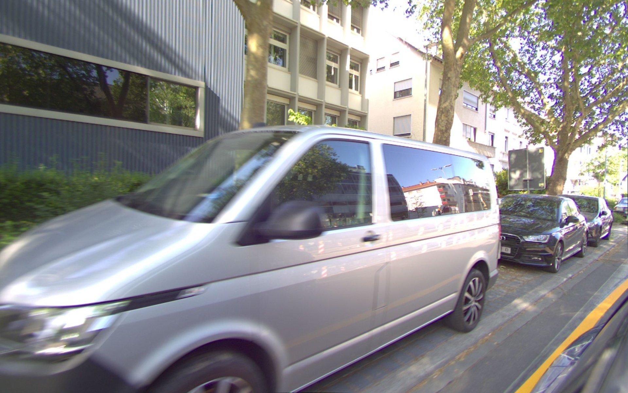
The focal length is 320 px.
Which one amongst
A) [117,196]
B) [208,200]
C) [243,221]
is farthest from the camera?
[243,221]

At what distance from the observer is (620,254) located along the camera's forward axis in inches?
330

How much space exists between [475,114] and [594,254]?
85.6 ft

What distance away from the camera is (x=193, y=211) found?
1720mm

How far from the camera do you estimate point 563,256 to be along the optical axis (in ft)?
21.0

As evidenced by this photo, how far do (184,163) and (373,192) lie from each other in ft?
5.57

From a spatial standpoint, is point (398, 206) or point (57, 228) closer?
point (57, 228)

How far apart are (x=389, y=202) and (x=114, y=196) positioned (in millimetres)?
2037

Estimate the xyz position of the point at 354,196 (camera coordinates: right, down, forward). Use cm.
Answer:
(35, 3, 257)

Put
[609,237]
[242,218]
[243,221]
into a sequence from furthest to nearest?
1. [609,237]
2. [243,221]
3. [242,218]

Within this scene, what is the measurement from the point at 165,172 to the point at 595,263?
9009 millimetres

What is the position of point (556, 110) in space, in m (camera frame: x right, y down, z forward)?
(17.76, -5.67, 23.41)

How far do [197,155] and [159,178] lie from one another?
1.29 ft

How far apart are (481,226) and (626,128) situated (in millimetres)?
24577

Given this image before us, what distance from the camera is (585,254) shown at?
781cm

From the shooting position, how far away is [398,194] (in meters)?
2.34

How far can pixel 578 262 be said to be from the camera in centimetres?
711

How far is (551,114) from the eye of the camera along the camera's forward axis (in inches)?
778

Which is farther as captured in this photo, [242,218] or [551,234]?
[551,234]

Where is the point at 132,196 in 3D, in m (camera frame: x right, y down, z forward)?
(-1.17, 0.03, 2.14)

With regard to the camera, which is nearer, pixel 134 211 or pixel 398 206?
pixel 134 211

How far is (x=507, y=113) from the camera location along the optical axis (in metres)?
36.2

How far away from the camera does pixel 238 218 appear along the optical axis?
137 inches
